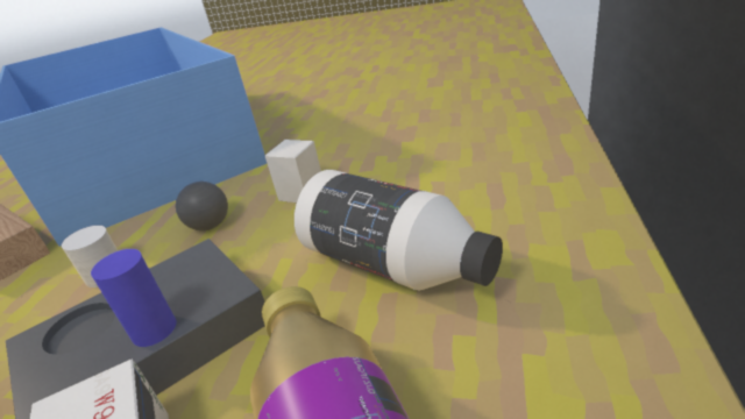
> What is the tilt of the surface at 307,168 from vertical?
approx. 0 deg
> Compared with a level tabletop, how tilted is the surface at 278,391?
approx. 31 deg
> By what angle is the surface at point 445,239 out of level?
approx. 47 deg
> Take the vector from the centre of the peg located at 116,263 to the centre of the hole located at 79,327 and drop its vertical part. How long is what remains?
approx. 5.2 cm
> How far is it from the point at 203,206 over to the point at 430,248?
approx. 20.8 cm
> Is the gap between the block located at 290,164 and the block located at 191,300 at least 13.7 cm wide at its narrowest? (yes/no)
no
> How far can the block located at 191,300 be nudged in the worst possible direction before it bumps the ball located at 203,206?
approx. 4.6 cm
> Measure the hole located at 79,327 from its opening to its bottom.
approx. 0.6 cm
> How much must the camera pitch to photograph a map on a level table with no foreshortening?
approx. 58 deg
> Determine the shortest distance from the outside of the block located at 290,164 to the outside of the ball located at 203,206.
approx. 4.3 cm
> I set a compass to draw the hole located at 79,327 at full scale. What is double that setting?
approx. 4.1 cm
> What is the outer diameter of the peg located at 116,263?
approx. 2.5 cm
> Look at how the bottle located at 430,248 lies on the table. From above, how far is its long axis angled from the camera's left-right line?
approx. 37 deg
